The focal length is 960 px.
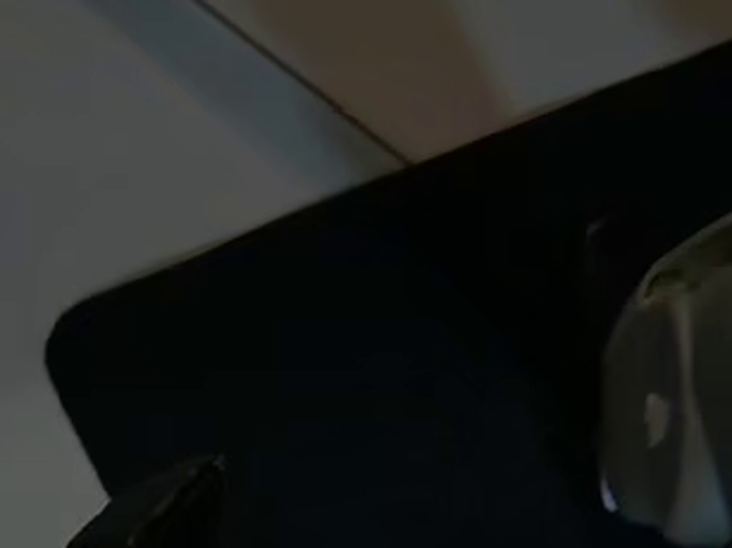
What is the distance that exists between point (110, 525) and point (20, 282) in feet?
1.869

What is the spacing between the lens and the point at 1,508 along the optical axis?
0.641 meters

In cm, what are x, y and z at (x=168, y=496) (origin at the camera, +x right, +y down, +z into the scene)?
(-1.9, 2.2, 9.4)

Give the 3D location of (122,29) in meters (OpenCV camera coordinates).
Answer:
(-0.147, -0.147, 0.614)

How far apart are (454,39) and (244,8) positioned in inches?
5.10

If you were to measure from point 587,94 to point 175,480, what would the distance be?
0.539m

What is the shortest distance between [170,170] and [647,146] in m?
0.299

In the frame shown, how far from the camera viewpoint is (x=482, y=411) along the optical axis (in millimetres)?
619

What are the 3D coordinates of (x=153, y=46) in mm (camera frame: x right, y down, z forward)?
(-129, -137, 614)

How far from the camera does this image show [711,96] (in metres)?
0.593

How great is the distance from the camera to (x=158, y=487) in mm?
98

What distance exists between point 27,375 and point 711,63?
1.565ft

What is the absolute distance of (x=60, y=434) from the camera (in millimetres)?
634

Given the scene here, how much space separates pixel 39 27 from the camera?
0.616 m

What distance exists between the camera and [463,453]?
0.623 metres

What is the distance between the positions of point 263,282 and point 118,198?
10.5cm

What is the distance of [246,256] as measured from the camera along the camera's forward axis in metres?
0.612

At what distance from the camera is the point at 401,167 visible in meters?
0.605
